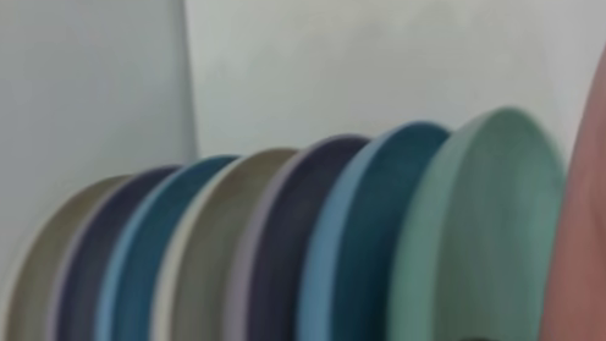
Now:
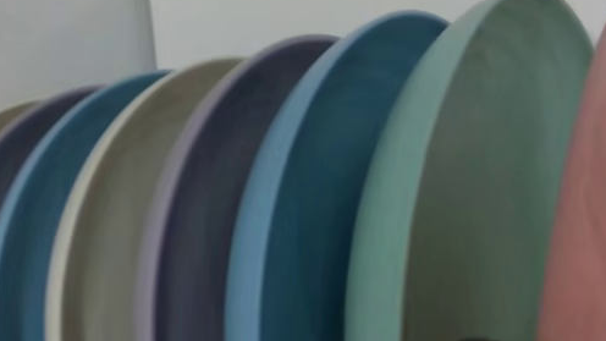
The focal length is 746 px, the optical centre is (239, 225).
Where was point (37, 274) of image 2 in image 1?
[138, 312]
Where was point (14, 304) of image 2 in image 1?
[122, 335]
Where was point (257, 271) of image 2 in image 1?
[324, 306]
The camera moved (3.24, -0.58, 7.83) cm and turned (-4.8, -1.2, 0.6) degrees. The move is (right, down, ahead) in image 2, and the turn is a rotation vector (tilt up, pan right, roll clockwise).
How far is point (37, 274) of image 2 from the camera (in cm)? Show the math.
In image 1: (138, 312)
Lens distortion: small
Without the rotation = (138, 312) rotated by (4.8, 1.2, -0.6) degrees = (155, 250)
Parallax in x = 155 - 37 = 118 px
Pixels from centre = 155 - 239 = -84 px
Depth = (focal length · move right - pixels from centre · move ahead) / parallax = (746 · 3.24 - (-84) · 7.83) / 118 = (2417.04 - (-657.72)) / 118 = 3074.76 / 118 = 26.1 cm
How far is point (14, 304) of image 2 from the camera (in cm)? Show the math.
In image 1: (122, 335)
Lens distortion: small
Without the rotation = (122, 335) rotated by (4.8, 1.2, -0.6) degrees = (140, 273)
Parallax in x = 140 - 14 = 126 px
Pixels from centre = 140 - 239 = -99 px
Depth = (focal length · move right - pixels from centre · move ahead) / parallax = (746 · 3.24 - (-99) · 7.83) / 126 = (2417.04 - (-775.17)) / 126 = 3192.21 / 126 = 25.3 cm
